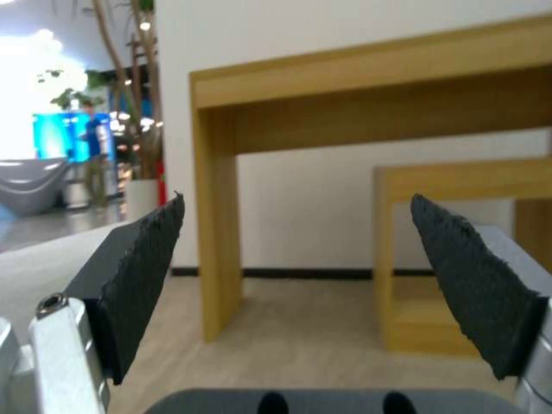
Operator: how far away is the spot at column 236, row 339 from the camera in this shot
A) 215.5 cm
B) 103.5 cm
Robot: B
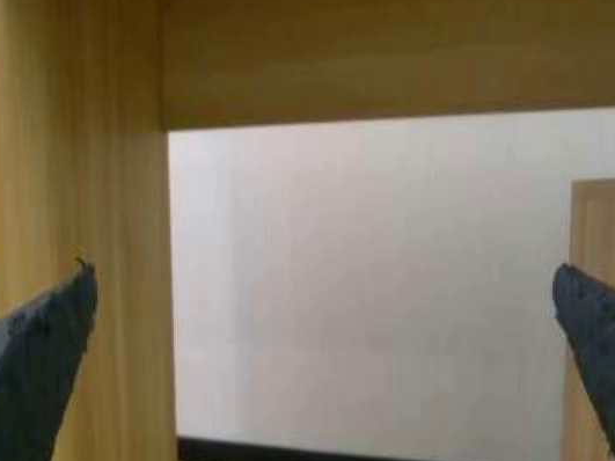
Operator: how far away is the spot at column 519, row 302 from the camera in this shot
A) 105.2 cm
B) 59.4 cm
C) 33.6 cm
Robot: A
